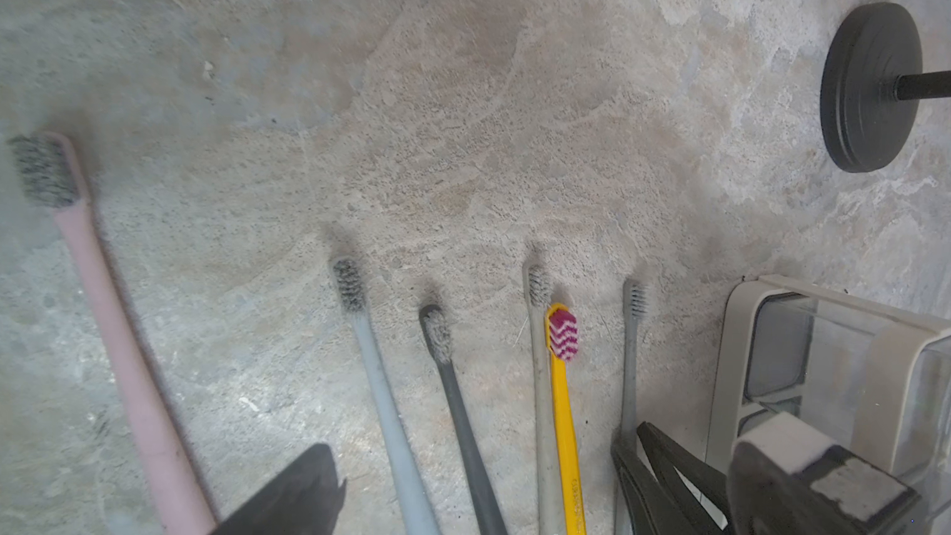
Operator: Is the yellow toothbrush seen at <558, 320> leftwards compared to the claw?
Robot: no
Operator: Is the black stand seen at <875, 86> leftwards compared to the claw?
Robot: no
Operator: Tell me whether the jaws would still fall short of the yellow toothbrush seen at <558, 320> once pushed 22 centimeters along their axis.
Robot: no
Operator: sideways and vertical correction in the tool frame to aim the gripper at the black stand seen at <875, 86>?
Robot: right 23.8 centimeters, up 3.3 centimeters
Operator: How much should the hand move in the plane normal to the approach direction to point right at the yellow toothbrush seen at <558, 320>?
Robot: right 1.1 centimeters, down 4.2 centimeters
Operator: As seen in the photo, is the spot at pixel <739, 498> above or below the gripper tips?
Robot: below
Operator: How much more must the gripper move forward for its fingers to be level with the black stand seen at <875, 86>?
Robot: 23.8 centimeters
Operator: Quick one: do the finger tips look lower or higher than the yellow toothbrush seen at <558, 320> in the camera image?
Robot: lower
